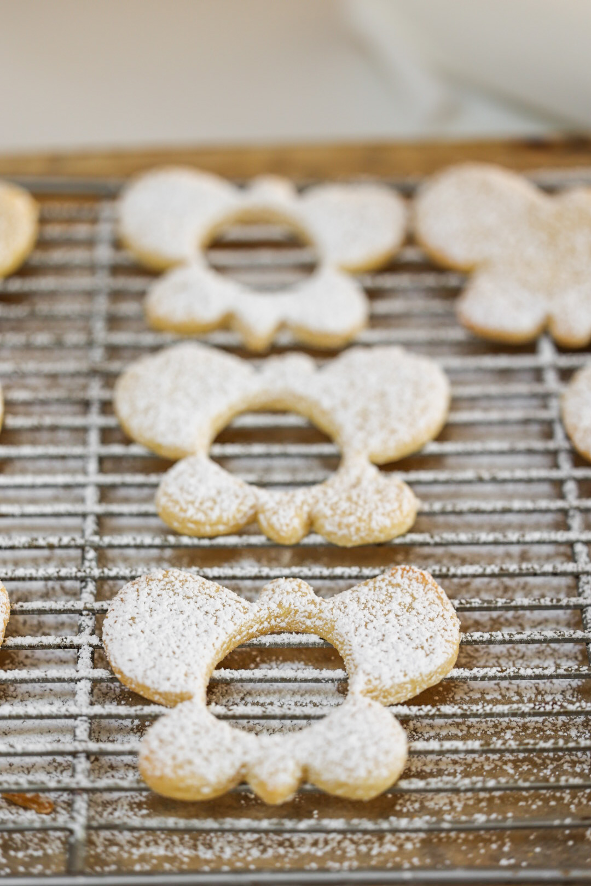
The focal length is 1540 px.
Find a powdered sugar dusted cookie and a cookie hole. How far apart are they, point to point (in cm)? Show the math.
Powdered sugar dusted cookie: at (220, 619), depth ≈ 34.9 cm
Cookie hole: at (280, 684), depth ≈ 35.5 cm
Difference in the image plane ≈ 2.1 cm
Depth difference = 35.5 - 34.9 = 0.6 cm
Distance = sqrt(difference in the image plane^2 + depth difference^2) = sqrt(2.1^2 + 0.6^2) = 2.2 cm
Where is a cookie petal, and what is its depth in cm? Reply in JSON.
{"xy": [172, 633], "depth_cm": 34.7}
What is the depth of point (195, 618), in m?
0.350
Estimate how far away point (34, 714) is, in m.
0.339
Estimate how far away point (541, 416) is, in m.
0.399
